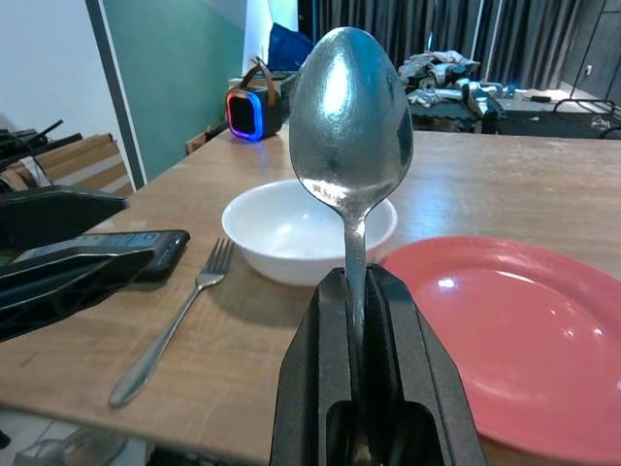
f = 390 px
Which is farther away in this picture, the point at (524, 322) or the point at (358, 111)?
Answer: point at (524, 322)
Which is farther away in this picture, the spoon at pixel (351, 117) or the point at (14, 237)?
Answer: point at (14, 237)
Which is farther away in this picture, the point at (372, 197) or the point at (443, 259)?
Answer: point at (443, 259)
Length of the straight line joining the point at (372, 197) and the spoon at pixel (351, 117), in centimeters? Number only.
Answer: 2.6
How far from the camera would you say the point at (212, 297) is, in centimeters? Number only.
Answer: 31.9
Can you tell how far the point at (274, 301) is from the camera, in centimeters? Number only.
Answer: 31.7
